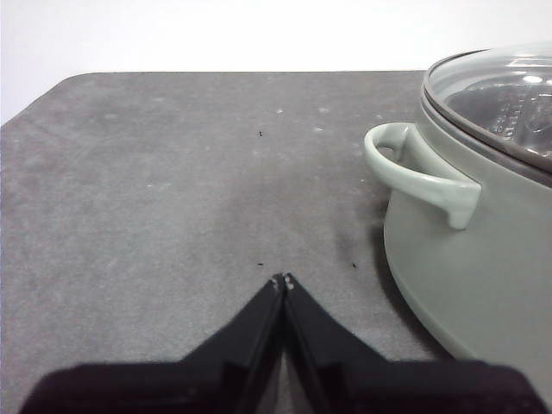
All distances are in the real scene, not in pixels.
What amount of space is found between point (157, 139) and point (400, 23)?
50.0cm

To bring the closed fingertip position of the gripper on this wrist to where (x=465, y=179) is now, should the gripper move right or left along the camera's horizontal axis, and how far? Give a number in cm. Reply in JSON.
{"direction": "right", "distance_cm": 8.4}

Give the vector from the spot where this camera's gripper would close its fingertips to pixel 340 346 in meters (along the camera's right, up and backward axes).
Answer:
(0.012, -0.003, 0.049)

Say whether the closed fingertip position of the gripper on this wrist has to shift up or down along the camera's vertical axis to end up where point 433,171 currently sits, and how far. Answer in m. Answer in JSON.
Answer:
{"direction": "up", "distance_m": 0.045}

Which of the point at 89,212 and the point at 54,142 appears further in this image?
the point at 54,142

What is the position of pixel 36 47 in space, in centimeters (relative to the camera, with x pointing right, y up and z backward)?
(-44.6, 29.2, -71.2)

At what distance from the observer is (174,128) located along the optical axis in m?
0.525

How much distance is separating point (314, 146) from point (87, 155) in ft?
0.879

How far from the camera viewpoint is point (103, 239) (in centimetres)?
33.3

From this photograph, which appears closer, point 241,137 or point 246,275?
point 246,275

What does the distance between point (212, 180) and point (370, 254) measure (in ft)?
0.610

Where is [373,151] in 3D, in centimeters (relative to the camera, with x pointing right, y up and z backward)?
(4.7, 2.9, -20.1)

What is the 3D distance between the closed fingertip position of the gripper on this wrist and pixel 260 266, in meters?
0.178

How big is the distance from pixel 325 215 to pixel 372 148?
16.7 cm

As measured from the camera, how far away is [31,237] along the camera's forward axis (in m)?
0.334

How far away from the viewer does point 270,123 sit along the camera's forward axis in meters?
0.542

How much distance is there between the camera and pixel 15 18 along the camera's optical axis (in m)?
0.684

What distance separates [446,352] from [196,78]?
626mm

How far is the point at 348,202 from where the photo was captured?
15.09 inches

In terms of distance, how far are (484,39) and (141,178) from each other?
26.83 inches

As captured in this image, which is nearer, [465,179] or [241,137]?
[465,179]

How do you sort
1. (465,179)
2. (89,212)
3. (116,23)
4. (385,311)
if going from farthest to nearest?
1. (116,23)
2. (89,212)
3. (385,311)
4. (465,179)

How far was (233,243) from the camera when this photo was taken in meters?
0.331

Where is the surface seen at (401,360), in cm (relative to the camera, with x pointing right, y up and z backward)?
(7.3, -9.3, -24.1)

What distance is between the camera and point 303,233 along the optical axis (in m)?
0.343

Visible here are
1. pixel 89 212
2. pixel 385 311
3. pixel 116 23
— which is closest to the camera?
pixel 385 311

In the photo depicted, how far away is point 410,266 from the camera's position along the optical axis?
241mm
